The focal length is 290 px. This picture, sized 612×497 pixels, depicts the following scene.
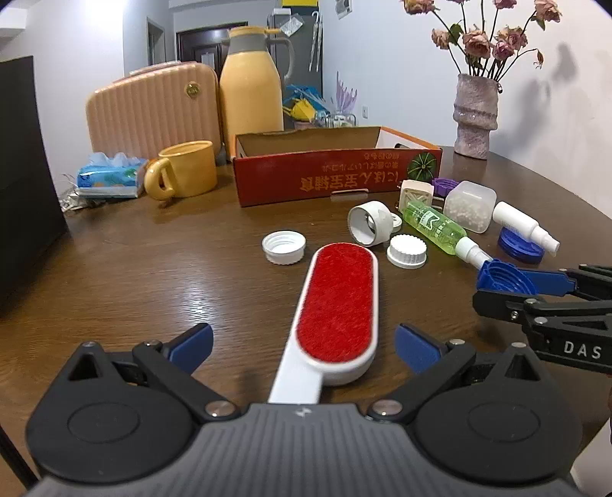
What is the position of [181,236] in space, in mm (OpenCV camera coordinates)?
(-152, -24, 330)

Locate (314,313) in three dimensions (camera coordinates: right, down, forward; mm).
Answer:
(6, 37, 179)

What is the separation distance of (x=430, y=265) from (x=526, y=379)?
0.687 ft

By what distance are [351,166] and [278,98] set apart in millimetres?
311

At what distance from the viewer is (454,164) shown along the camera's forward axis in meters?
0.595

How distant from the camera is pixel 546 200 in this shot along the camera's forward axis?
44.2cm

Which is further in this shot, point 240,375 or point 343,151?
point 343,151

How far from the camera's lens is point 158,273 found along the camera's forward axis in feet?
0.878

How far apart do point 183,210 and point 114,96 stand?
1.137 ft

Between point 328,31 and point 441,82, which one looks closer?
point 441,82

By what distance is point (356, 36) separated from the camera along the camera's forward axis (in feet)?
5.521

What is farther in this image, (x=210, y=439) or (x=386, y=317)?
(x=386, y=317)

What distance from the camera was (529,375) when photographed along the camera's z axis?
66 millimetres

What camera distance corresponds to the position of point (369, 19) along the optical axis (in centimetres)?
140.8

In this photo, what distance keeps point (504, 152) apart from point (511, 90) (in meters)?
0.224

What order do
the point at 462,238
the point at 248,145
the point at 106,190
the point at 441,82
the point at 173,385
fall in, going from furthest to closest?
the point at 441,82 > the point at 248,145 > the point at 106,190 > the point at 462,238 > the point at 173,385

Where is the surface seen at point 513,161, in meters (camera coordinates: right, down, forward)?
(0.691, -0.313, 0.727)

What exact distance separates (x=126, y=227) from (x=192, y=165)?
142 millimetres

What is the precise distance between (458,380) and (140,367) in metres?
0.103

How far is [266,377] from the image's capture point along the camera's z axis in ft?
0.566

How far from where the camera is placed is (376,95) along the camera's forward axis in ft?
5.375

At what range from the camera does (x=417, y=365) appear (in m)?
0.111

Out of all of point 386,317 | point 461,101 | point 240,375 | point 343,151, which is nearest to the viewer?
point 240,375
